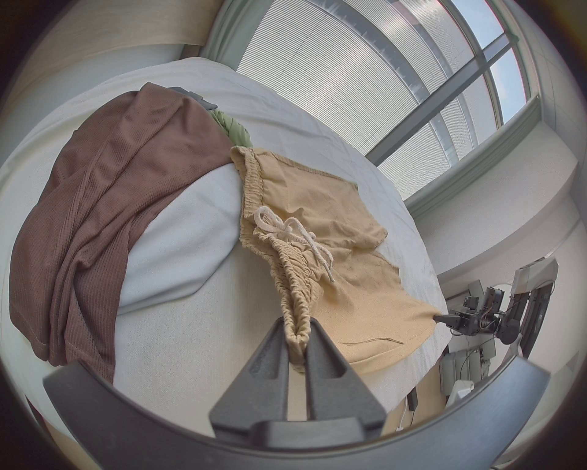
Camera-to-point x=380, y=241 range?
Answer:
About 42.8 cm.
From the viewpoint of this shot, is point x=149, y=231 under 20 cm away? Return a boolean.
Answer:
True
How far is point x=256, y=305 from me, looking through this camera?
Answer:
About 18.2 cm.
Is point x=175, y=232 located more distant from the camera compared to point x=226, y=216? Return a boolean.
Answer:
False
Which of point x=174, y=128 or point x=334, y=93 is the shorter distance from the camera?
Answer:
Point x=174, y=128.
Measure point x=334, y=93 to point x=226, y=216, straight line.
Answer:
About 128.8 cm.
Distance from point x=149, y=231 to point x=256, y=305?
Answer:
About 14.3 cm.
